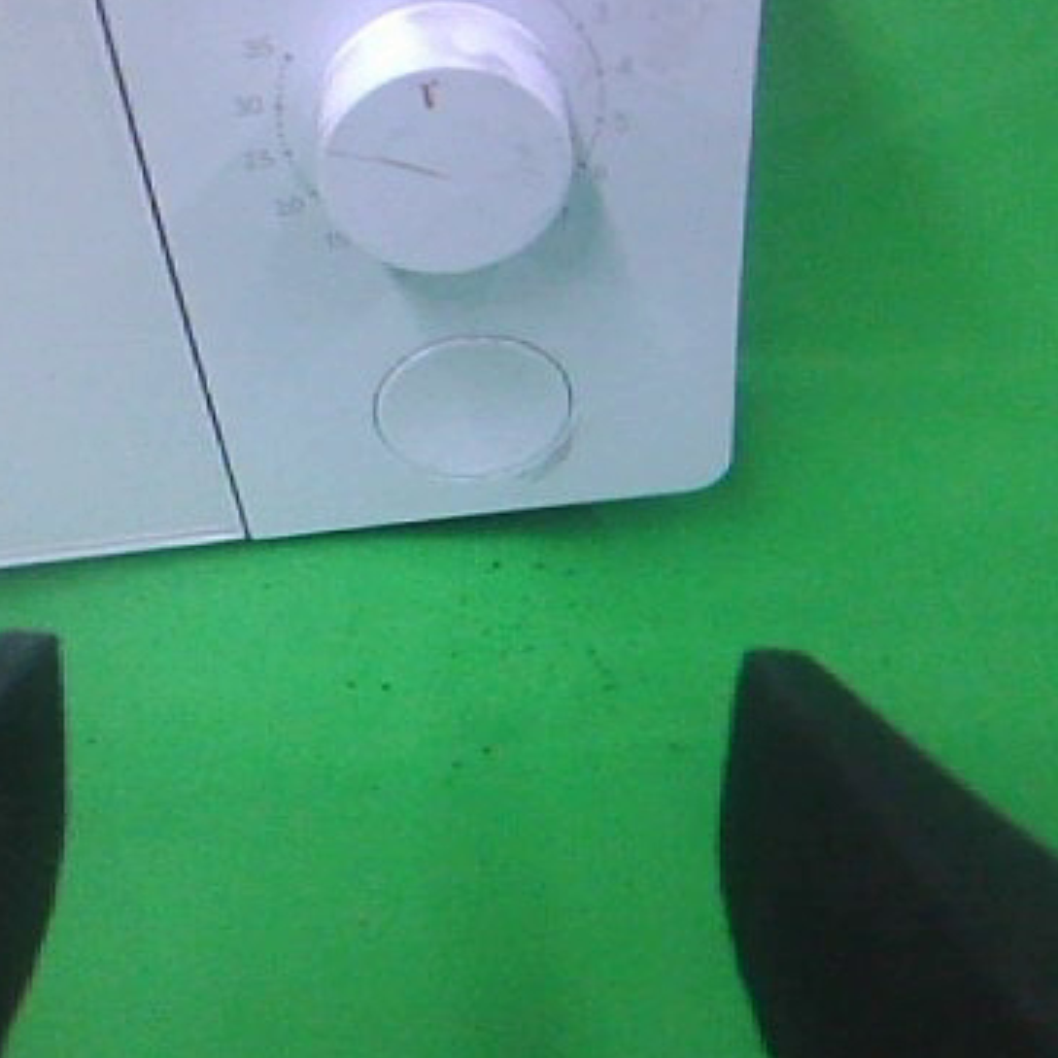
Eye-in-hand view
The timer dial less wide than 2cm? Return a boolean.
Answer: False
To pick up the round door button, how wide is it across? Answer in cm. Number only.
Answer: 3.5
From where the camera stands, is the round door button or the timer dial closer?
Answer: timer dial
